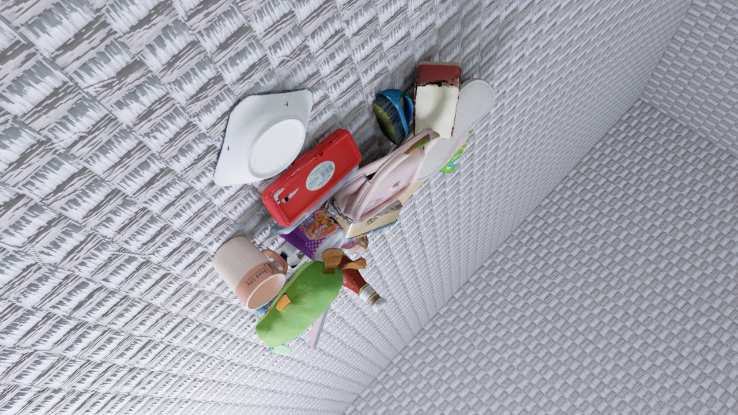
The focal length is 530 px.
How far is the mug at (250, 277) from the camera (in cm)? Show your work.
Edge pixels: (228, 240), (276, 296)
Real size ≈ 13.0 cm
Size in the image = √((276 - 228)² + (296 - 240)²) = 74 px
Depth = focal length · real size / size in the image = 530 · 13.0 / 74 = 93.1 cm
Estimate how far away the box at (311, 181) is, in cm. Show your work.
Edge pixels: (270, 215), (354, 141)
Real size ≈ 19.7 cm
Size in the image = √((354 - 270)² + (215 - 141)²) = 112 px
Depth = focal length · real size / size in the image = 530 · 19.7 / 112 = 93.2 cm
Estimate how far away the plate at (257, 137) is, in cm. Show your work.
Edge pixels: (215, 183), (310, 92)
Real size ≈ 19.8 cm
Size in the image = √((310 - 215)² + (183 - 92)²) = 132 px
Depth = focal length · real size / size in the image = 530 · 19.8 / 132 = 79.5 cm
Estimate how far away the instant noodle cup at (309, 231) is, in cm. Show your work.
Edge pixels: (278, 235), (345, 232)
Real size ≈ 12.8 cm
Size in the image = √((345 - 278)² + (235 - 232)²) = 67 px
Depth = focal length · real size / size in the image = 530 · 12.8 / 67 = 101.3 cm
